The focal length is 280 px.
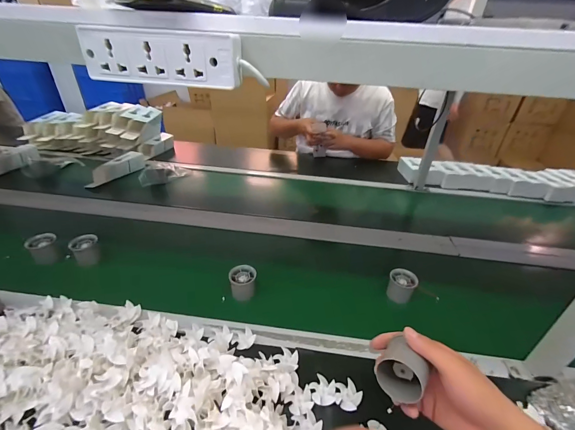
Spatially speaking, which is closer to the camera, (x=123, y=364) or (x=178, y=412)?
(x=178, y=412)

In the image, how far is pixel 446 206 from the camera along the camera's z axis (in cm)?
113.4

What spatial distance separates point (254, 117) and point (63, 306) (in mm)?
2544

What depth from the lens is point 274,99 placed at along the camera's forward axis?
2.651 metres

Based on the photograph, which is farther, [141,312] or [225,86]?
[141,312]

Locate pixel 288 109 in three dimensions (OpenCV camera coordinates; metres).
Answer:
(0.006, -0.521, 1.379)

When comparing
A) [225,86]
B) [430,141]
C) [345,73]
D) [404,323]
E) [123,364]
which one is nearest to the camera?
[225,86]

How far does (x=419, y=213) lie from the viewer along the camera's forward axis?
113.4 centimetres

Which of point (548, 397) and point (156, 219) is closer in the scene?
point (548, 397)

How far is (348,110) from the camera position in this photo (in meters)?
1.300

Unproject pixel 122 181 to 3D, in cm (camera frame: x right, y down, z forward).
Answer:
(-61.7, -12.6, 104.9)

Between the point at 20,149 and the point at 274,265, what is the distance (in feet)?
3.484

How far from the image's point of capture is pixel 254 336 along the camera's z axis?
507 mm

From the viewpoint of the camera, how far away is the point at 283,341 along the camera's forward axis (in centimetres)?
51.7

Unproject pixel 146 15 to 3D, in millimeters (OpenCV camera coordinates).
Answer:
(-155, -219, 308)

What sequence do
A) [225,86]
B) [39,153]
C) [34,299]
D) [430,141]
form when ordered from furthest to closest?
[39,153], [430,141], [34,299], [225,86]

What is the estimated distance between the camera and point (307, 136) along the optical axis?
3.997 feet

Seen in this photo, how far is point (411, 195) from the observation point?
111.1cm

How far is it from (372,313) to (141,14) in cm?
71.8

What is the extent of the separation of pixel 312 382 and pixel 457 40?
490 millimetres

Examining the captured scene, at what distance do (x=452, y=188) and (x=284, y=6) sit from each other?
3.441 ft

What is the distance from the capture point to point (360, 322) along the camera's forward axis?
2.299ft

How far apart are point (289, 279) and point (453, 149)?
2.181 m
